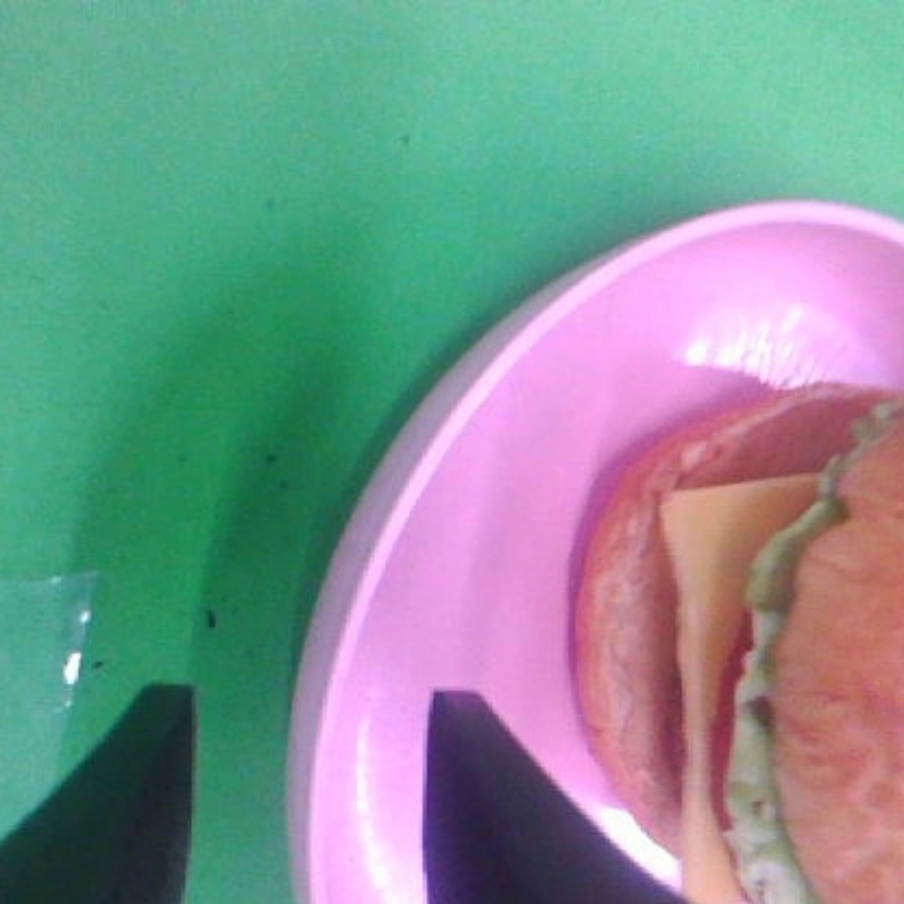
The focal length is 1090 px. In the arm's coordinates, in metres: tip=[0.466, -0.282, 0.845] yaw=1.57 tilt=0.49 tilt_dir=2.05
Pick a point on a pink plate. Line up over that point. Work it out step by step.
Pink plate: pixel (449, 578)
Going straight down, the gripper lands at: (130, 635)
Offset right in the picture ≈ 0.061 m
Offset up in the picture ≈ 0.007 m
Picture right, in the arm's axes = (cos(yaw), sin(yaw)) = (cos(1.57), sin(1.57)) = (0.001, 1.000)
Picture up, in the arm's axes = (-sin(yaw), cos(yaw)) = (-1.000, 0.001)
Move = offset right * picture right + offset up * picture up = 0.061 * (0.001, 1.000) + 0.007 * (-1.000, 0.001) = (-0.007, 0.061) m
Goal = tip + move = (0.466, -0.282) + (-0.007, 0.061) = (0.459, -0.221) m
Distance to move = sqrt((-0.007)^2 + 0.061^2) = 0.061 m
Lined up already (within 0.02 m)? 0.061 >= 0.02, so no
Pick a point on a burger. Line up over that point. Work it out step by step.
Burger: pixel (798, 608)
Going straight down, the gripper lands at: (130, 635)
Offset right in the picture ≈ 0.090 m
Offset up in the picture ≈ 0.011 m
Picture right, in the arm's axes = (cos(yaw), sin(yaw)) = (cos(1.57), sin(1.57)) = (0.001, 1.000)
Picture up, in the arm's axes = (-sin(yaw), cos(yaw)) = (-1.000, 0.001)
Move = offset right * picture right + offset up * picture up = 0.090 * (0.001, 1.000) + 0.011 * (-1.000, 0.001) = (-0.011, 0.090) m
Goal = tip + move = (0.466, -0.282) + (-0.011, 0.090) = (0.455, -0.192) m
Distance to move = sqrt((-0.011)^2 + 0.090^2) = 0.091 m
Lined up already (within 0.02 m)? 0.091 >= 0.02, so no
